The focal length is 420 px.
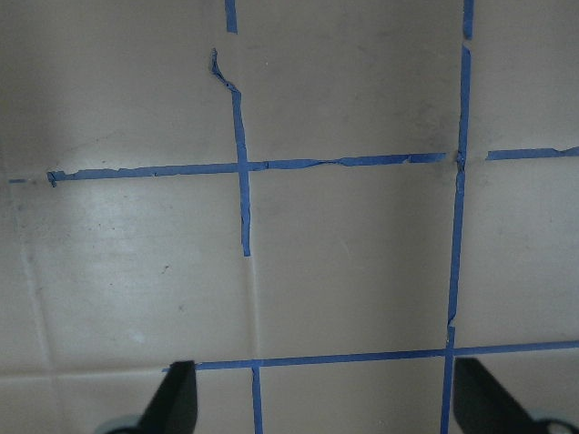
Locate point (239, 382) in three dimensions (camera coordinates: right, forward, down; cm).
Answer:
(-6.1, 51.6, 20.3)

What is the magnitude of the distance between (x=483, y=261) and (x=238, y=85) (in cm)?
33.8

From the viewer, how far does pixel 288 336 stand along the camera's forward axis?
502 millimetres

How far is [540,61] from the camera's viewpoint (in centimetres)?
43.0

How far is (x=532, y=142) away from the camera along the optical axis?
1.478 feet

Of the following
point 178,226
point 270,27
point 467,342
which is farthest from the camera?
point 467,342

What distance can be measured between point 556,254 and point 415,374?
0.220m

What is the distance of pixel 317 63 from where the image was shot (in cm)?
42.5

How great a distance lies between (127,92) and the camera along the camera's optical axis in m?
0.428

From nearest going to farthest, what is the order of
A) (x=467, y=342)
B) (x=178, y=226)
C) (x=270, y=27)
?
1. (x=270, y=27)
2. (x=178, y=226)
3. (x=467, y=342)

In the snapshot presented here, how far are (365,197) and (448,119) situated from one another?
12.0 cm

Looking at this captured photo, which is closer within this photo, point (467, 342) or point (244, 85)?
point (244, 85)

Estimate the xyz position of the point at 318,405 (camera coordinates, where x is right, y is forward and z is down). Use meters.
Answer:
(0.036, 0.528, 0.236)

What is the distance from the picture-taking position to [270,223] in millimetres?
467

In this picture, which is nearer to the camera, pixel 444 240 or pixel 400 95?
pixel 400 95

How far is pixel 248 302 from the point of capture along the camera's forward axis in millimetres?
490

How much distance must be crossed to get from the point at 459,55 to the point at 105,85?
0.362m

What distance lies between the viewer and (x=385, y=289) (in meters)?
0.490

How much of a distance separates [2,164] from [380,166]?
1.316 feet

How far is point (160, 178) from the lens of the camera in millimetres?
451

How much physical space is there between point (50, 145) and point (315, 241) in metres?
0.298

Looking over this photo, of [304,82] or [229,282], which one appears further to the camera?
[229,282]

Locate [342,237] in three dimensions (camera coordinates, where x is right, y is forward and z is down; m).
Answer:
(0.060, 0.472, 0.023)
